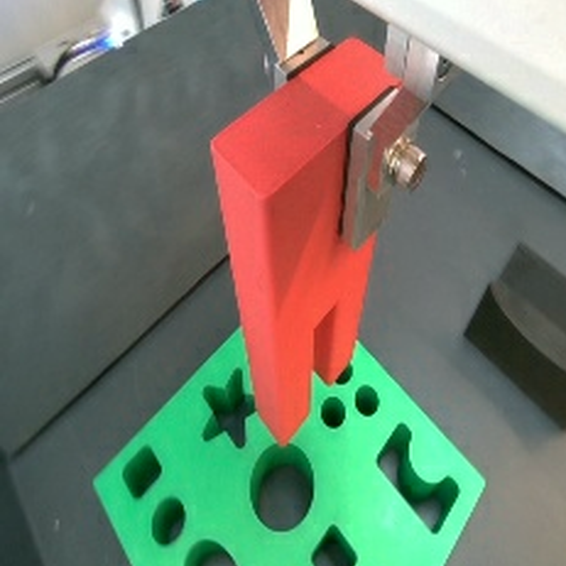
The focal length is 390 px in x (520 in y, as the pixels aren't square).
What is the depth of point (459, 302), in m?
0.444
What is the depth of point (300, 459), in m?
0.337
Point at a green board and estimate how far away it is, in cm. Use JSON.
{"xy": [363, 503], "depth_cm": 30.2}
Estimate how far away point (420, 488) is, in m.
0.323
